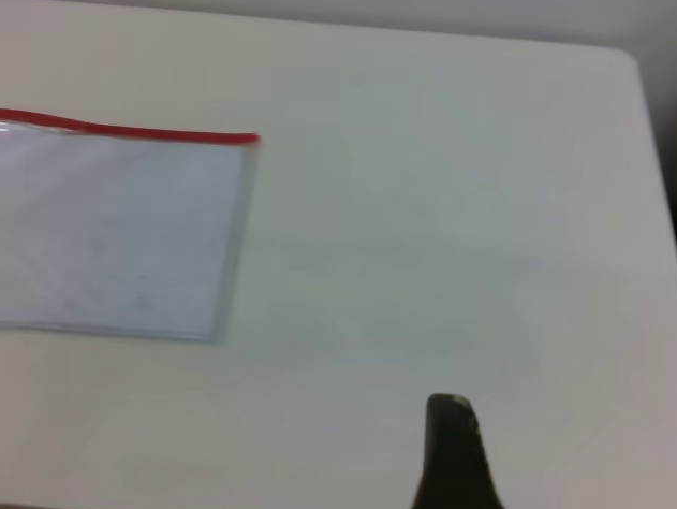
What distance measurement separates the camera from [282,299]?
1.906ft

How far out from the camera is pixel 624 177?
2.137 ft

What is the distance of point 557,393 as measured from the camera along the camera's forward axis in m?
0.537

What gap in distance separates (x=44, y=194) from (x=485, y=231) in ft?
1.399

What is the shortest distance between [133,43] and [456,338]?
494 mm

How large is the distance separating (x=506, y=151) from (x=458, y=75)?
0.377ft

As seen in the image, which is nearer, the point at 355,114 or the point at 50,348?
the point at 50,348

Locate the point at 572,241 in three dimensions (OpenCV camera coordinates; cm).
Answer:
(21.8, -1.2, 61.3)

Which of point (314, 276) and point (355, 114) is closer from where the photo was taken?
point (314, 276)

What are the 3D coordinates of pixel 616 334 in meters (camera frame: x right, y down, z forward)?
(0.237, 0.069, 0.564)

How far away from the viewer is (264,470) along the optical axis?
506 mm

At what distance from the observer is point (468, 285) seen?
588mm

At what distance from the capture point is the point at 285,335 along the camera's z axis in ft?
1.847

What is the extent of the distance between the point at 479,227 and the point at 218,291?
0.822 ft

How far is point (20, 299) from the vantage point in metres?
0.582

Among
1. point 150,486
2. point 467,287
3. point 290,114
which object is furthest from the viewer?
point 290,114

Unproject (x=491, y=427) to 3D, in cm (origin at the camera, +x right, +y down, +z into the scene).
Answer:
(12.2, 13.8, 52.2)

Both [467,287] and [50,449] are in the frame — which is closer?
[50,449]

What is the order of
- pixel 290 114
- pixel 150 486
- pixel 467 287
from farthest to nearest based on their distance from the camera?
pixel 290 114
pixel 467 287
pixel 150 486

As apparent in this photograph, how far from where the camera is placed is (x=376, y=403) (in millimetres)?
532

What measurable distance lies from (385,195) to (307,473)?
27.2 centimetres

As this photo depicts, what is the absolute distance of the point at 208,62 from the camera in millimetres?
732

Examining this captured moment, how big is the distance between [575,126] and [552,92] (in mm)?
50
